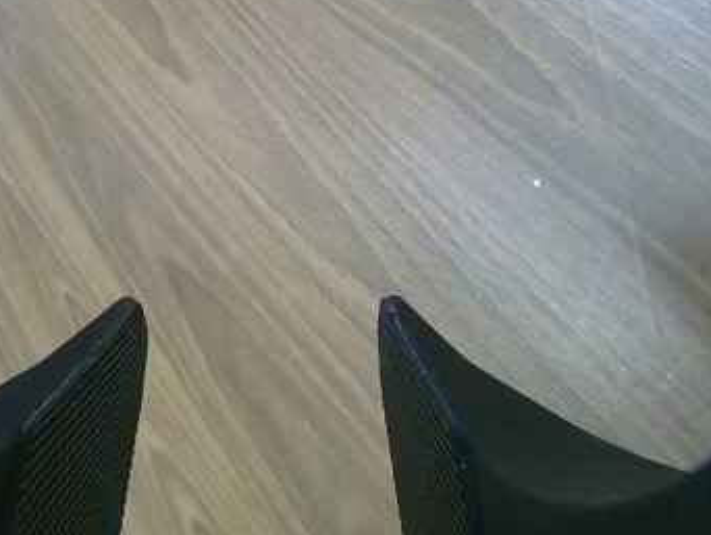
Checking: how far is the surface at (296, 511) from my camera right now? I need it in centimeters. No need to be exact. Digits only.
28
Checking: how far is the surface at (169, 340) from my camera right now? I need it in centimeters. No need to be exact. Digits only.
32
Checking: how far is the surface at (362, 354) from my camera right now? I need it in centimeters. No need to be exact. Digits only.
25
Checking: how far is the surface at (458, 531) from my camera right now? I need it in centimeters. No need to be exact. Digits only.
8
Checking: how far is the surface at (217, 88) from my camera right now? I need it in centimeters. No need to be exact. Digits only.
29
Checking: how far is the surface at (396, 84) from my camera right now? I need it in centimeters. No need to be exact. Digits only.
24
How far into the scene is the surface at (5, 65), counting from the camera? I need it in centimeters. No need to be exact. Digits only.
41
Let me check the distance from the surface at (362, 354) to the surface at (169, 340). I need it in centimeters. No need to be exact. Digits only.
10
